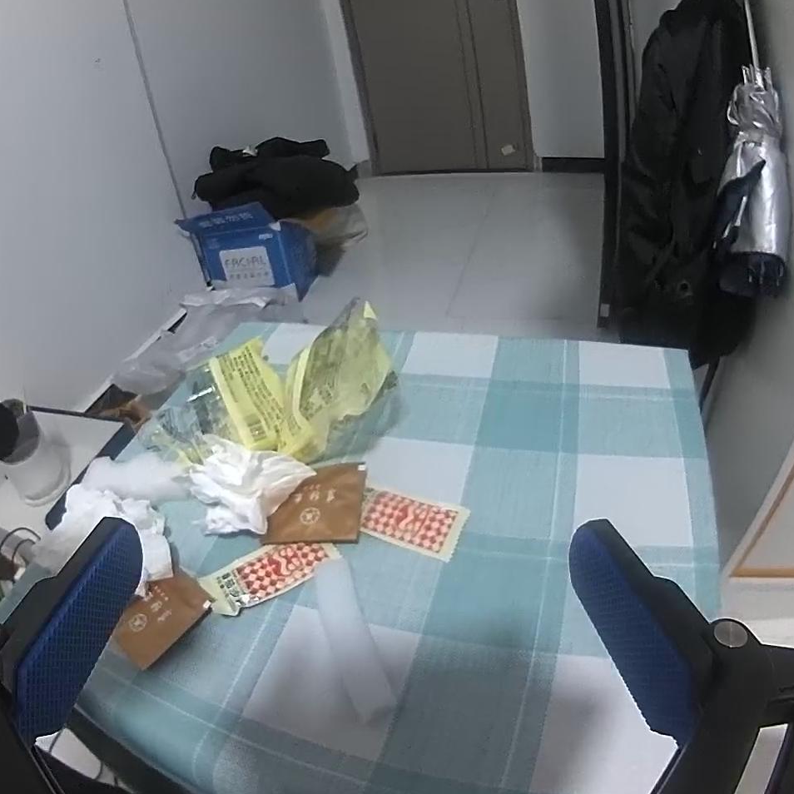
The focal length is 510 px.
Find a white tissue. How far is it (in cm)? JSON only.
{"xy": [240, 482], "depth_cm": 28.8}
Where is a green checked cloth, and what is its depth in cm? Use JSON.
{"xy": [518, 756], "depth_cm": 16.5}
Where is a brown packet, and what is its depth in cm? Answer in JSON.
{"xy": [324, 508], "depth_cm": 29.2}
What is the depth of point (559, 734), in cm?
16.8
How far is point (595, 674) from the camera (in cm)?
18.6
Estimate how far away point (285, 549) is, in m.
0.28
